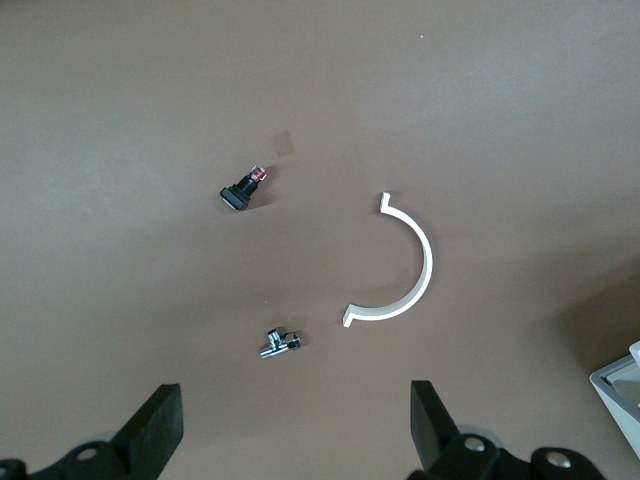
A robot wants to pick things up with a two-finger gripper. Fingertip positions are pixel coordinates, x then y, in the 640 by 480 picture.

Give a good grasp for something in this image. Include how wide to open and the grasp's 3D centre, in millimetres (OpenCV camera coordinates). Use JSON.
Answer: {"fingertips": [[230, 171], [258, 212]], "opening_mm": 65, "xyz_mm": [-102, -68, 508]}

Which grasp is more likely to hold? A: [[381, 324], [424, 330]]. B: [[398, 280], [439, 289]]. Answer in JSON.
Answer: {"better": "B", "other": "misses"}

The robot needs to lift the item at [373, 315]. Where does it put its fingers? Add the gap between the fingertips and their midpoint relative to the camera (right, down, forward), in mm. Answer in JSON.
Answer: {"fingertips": [[412, 275], [433, 281]], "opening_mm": 31, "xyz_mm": [137, 46, 531]}

